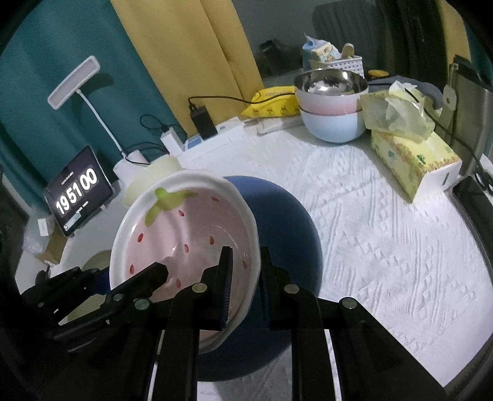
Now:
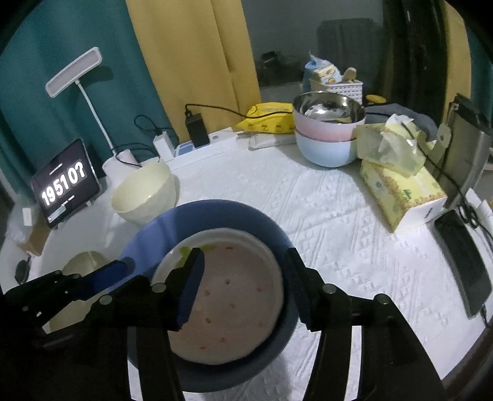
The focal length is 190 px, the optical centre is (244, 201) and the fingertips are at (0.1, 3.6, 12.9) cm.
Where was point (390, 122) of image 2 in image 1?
[393, 89]
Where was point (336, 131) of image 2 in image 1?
[341, 104]
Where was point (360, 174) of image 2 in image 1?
[371, 146]
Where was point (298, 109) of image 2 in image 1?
[300, 87]
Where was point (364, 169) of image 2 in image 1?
[374, 141]
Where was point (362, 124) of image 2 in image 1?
[366, 94]
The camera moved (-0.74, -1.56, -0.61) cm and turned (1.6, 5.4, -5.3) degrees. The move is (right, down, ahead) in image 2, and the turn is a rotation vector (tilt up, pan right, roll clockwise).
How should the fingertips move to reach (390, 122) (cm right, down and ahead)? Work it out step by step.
Same point in image 1: (393, 89)
Lens distortion: too large to triangulate
Estimated depth: about 17.2 cm
Right of the camera: about 18.6 cm
Down from the camera: about -10.0 cm
From the fingertips = (right, down, depth) - fingertips = (18.6, -10.0, 17.2) - (0.1, 3.6, 12.9) = (18.5, -13.6, 4.3) cm
Would closing now pinch that exact spot? no
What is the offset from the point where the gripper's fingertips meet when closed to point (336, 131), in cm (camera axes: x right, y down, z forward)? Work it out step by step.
Same point in image 1: (341, 104)
Lens distortion: too large to triangulate
Estimated depth: about 21.7 cm
Right of the camera: about 12.2 cm
Down from the camera: about -9.2 cm
From the fingertips = (right, down, depth) - fingertips = (12.2, -9.2, 21.7) - (0.1, 3.6, 12.9) = (12.1, -12.8, 8.8) cm
Would closing now pinch that exact spot? no
